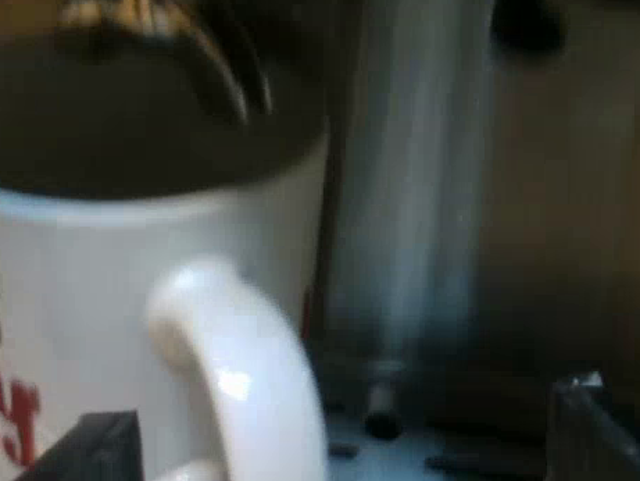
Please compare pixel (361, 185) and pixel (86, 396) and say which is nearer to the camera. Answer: Pixel (86, 396).
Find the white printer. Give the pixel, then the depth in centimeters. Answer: Not in view.
